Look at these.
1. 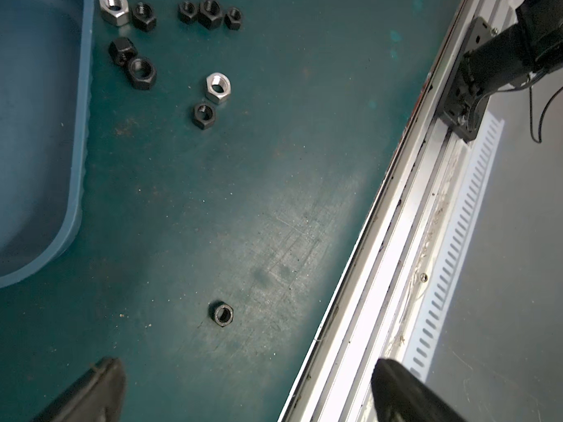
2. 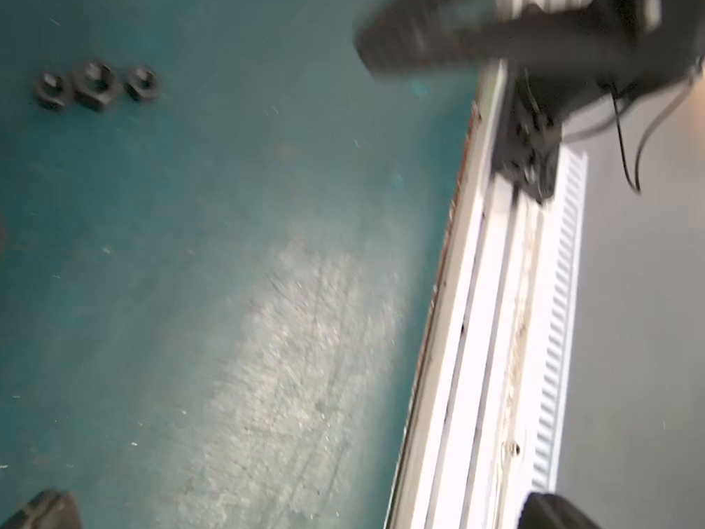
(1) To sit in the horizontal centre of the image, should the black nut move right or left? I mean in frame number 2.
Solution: right
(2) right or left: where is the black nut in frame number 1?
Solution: left
